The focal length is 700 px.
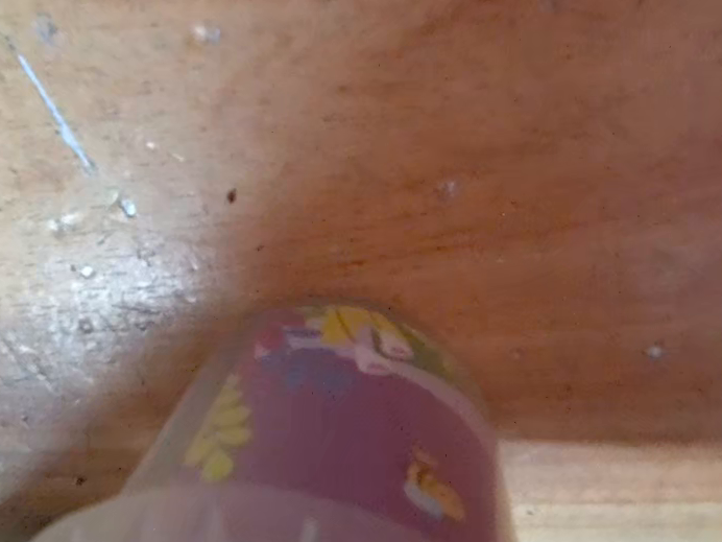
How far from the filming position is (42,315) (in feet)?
0.41

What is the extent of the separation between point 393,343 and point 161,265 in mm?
42

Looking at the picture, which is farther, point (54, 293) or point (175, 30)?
point (54, 293)

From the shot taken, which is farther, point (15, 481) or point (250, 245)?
point (15, 481)

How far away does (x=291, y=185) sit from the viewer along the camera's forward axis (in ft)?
0.36

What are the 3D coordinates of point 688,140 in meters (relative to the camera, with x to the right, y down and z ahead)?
(0.044, -0.017, 0.103)

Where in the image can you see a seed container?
[352, 453]

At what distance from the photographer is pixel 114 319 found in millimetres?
124

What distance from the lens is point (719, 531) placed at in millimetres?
129

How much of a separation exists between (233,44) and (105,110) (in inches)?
0.94

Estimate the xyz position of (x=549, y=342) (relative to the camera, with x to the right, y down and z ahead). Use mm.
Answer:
(29, 10, 117)

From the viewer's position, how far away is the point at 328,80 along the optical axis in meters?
0.10

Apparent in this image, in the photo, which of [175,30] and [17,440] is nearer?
[175,30]

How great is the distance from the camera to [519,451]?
0.13 meters

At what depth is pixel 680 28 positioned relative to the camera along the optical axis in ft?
0.32

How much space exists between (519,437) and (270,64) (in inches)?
2.80

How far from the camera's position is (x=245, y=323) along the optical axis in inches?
4.66
